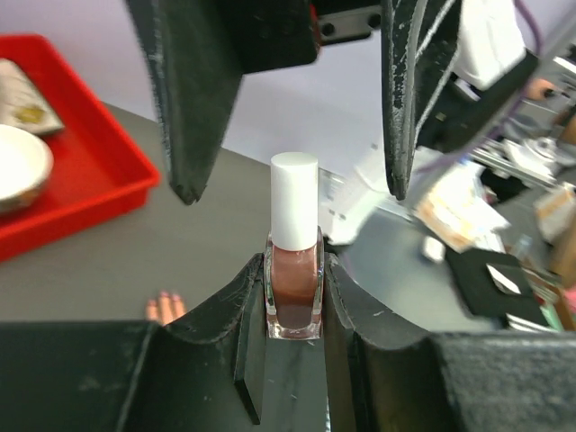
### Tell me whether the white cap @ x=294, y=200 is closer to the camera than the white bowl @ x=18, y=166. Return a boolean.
true

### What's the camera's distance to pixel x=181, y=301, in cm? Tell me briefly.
Pixel x=181, y=301 sits 53.5 cm from the camera.

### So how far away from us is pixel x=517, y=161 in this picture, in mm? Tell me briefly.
Looking through the camera, pixel x=517, y=161 is about 1254 mm away.

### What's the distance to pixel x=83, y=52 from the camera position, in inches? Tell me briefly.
From where the picture was taken, pixel x=83, y=52 is about 28.7 in away.

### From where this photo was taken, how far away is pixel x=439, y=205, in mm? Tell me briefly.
From the viewpoint of this photo, pixel x=439, y=205 is 846 mm away.

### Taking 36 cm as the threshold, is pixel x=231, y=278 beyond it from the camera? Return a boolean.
true

